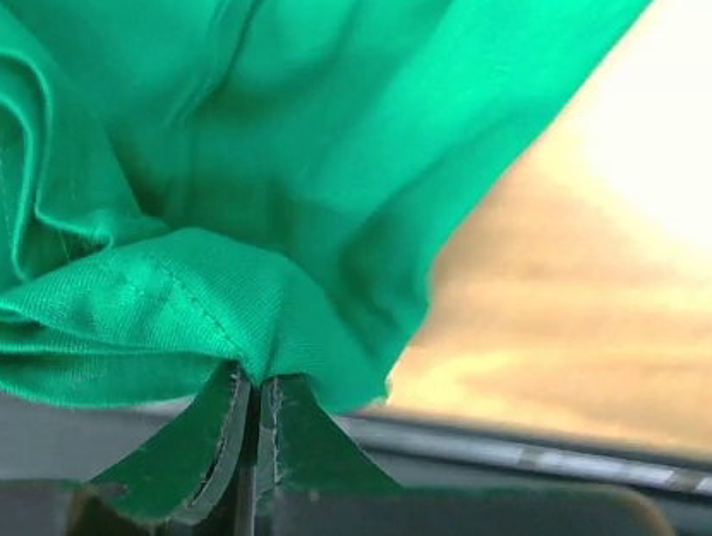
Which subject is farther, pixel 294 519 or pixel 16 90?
pixel 16 90

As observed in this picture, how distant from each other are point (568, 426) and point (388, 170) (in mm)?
105

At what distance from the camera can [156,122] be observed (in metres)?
0.20

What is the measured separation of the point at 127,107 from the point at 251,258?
0.08 meters

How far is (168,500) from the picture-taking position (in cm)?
6.8

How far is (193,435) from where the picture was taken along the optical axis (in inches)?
3.65

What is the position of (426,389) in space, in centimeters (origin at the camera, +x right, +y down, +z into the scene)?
(2.3, 4.0, 22.9)

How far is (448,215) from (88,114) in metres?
0.10

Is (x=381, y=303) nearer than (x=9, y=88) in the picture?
No

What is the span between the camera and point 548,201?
7.83 inches

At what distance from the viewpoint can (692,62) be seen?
179 millimetres

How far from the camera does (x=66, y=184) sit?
0.15m

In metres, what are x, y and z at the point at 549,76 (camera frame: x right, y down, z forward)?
(0.049, -0.049, 0.179)

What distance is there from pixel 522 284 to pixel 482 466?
6.9 cm

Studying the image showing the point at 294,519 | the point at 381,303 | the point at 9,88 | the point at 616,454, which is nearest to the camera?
the point at 294,519

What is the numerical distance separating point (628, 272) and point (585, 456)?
65 millimetres

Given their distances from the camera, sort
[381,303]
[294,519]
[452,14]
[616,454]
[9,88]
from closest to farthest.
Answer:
[294,519] < [9,88] < [452,14] < [381,303] < [616,454]

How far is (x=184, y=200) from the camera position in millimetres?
199

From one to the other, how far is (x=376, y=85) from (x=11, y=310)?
0.361 feet

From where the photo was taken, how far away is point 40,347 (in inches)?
5.67

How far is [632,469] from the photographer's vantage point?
0.747 ft

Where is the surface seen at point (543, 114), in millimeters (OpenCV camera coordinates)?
(49, -40, 183)

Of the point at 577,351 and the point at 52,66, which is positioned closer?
the point at 52,66
